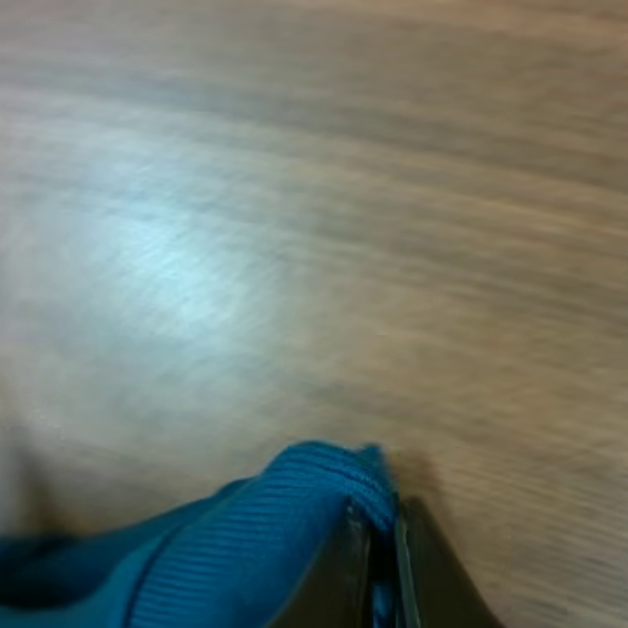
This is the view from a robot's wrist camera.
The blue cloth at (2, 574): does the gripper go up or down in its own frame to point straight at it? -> down
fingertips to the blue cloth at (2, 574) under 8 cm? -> no
